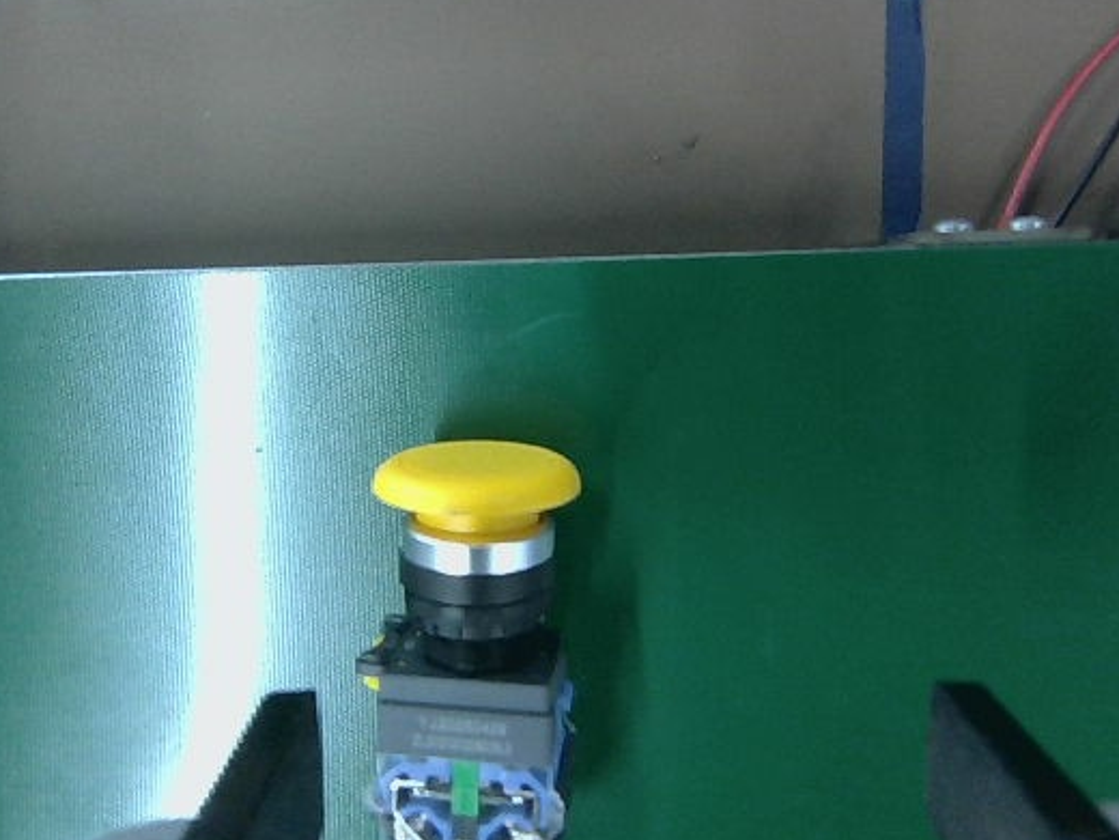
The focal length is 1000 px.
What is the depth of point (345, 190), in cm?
28.2
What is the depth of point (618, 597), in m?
0.210
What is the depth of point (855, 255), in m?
0.200
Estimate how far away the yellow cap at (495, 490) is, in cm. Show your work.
Physical size ≈ 4.1 cm
Edge pixels: (373, 490), (579, 490)
Apparent size = 579 − 373 = 206 px
Depth = focal length × physical size / apparent size = 1000 × 4.1 / 206 = 19.9 cm
